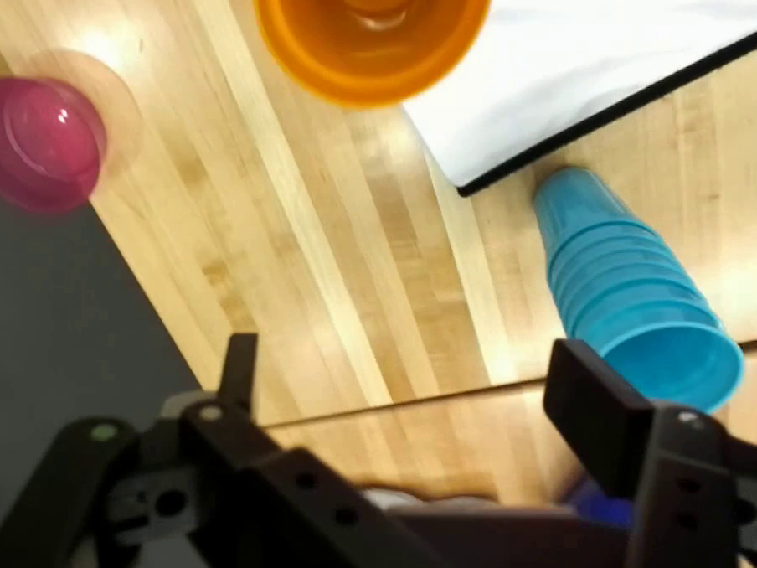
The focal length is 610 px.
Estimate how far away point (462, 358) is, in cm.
61.6
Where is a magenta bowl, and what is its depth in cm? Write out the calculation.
Location: (32, 146)
Endpoints: (30, 210), (38, 79)
Size in the image = √((38 − 30)² + (210 − 79)²) = 131 px
Actual size ≈ 11.1 cm
Distance from the camera = focal length × actual size / size in the image = 610 × 11.1 / 131 = 51.7 cm
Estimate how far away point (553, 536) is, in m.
0.089
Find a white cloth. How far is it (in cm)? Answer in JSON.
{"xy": [531, 83], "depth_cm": 46.2}
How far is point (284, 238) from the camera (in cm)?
57.0
